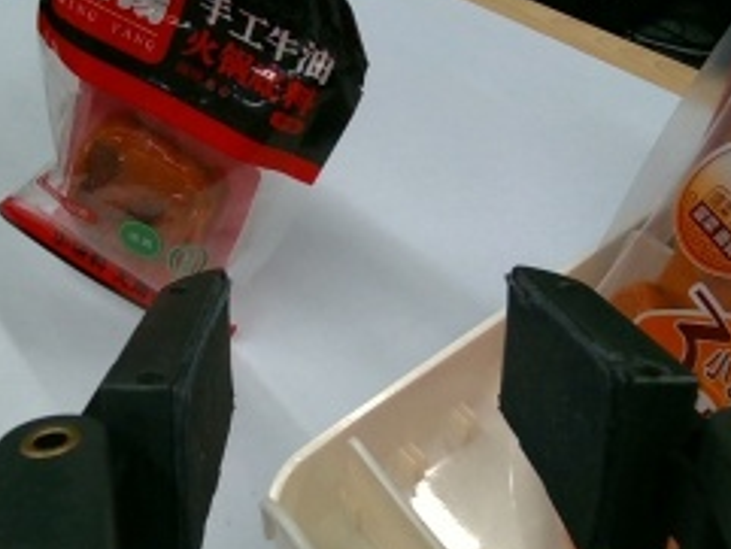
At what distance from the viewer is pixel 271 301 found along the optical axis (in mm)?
292

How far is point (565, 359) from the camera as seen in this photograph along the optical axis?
84 millimetres

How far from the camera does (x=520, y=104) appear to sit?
16.09 inches

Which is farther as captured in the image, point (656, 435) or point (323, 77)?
point (323, 77)

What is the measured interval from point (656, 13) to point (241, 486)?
2090mm

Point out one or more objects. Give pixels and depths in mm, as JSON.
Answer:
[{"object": "packet", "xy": [180, 104], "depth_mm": 214}]

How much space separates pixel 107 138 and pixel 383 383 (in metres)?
0.140

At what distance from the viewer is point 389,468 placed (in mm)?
217

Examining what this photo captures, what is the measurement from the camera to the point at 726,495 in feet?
0.208

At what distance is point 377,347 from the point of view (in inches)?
10.90

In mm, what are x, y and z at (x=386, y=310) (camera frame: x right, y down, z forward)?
(9, 16, 291)

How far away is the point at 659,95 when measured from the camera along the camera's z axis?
423 millimetres

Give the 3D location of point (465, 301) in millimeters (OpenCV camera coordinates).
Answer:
(44, 12, 297)

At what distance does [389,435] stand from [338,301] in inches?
3.77

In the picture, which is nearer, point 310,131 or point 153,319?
point 153,319

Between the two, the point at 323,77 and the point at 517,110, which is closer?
the point at 323,77

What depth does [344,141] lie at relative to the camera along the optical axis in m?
0.377

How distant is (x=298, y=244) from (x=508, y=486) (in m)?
0.147
